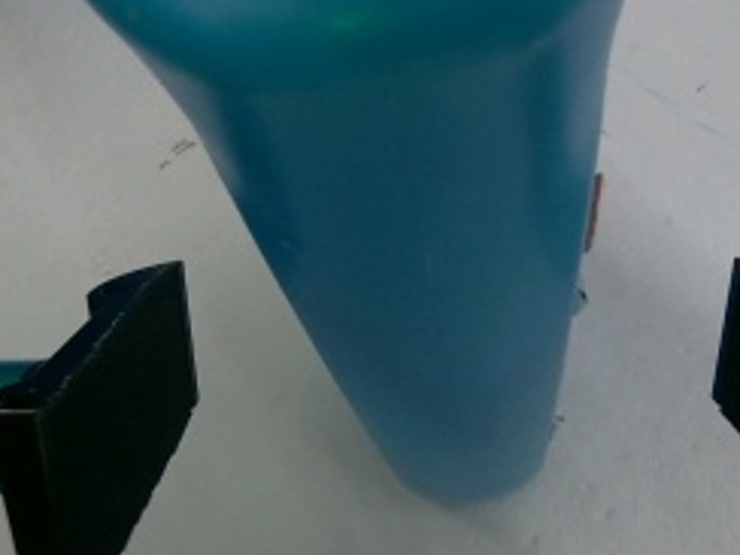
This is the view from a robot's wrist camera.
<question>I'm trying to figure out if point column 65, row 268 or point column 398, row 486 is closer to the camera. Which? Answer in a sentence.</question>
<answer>It's point column 398, row 486.</answer>
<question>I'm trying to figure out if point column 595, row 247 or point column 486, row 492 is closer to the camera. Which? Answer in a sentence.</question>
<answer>It's point column 486, row 492.</answer>
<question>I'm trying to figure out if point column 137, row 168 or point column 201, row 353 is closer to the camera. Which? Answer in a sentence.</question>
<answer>It's point column 201, row 353.</answer>
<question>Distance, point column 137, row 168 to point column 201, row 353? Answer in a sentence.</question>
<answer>I'd say 8.4 centimetres.</answer>
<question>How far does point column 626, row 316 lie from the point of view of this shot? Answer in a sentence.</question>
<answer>It's 18.9 centimetres away.</answer>
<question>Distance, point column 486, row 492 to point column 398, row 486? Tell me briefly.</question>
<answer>About 2.8 centimetres.</answer>
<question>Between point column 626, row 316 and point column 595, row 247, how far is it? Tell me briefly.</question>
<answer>Best guess: 2.4 centimetres.</answer>
